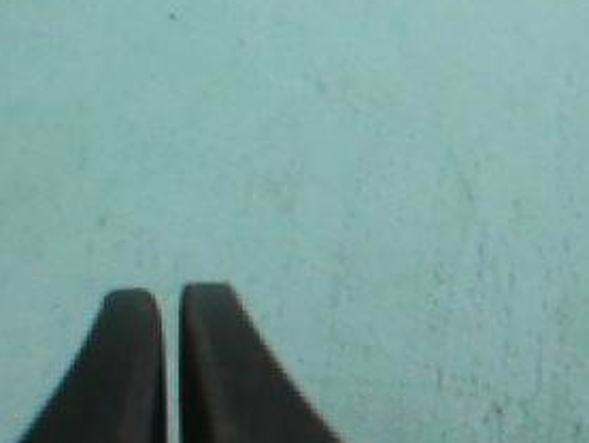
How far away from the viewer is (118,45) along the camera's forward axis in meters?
0.360

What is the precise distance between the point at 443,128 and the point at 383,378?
0.360 ft

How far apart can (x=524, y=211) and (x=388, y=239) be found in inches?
2.96

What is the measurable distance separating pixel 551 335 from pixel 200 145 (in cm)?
16.6

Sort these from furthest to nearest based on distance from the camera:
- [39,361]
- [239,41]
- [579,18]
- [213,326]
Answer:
[579,18] → [239,41] → [39,361] → [213,326]

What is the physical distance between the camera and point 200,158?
0.369m

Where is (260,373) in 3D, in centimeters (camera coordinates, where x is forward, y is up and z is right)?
(9.7, -1.4, -0.3)

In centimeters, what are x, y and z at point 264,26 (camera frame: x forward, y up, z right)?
(40.1, 7.5, -1.1)

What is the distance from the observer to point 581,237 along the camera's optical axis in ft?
1.537

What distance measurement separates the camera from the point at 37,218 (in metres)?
0.327

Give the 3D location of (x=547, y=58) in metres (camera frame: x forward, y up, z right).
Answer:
(0.491, 0.074, 0.114)

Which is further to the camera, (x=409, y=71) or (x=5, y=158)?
(x=409, y=71)

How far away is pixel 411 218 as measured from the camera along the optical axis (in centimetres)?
41.7

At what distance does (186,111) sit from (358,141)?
7.6 cm

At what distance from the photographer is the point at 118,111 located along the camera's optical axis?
0.354 meters

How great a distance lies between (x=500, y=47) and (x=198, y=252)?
19.0 centimetres

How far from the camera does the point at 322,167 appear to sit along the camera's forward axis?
39.9 cm

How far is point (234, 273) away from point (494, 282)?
0.391ft

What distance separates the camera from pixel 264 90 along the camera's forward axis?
0.393 metres

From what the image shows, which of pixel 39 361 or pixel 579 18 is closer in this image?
pixel 39 361

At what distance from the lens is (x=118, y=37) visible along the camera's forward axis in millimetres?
362

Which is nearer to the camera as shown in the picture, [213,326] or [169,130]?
[213,326]

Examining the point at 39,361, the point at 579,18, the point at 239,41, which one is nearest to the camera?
the point at 39,361
